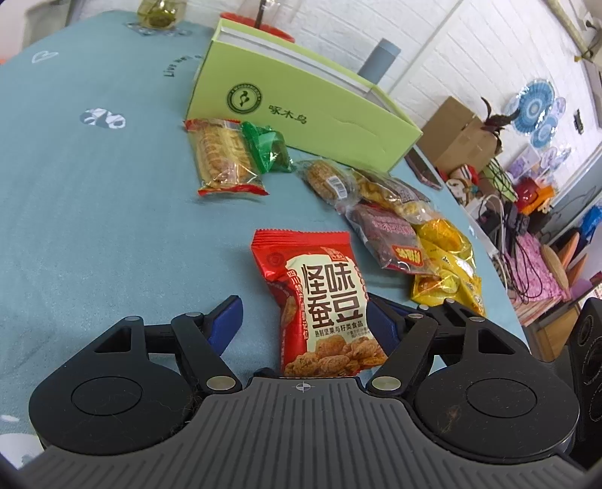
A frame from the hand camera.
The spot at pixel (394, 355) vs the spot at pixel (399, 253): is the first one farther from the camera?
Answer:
No
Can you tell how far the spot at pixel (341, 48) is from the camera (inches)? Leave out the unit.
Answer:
26.4
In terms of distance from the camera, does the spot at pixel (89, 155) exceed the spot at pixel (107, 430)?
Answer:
Yes
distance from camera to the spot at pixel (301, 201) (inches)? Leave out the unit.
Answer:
10.4
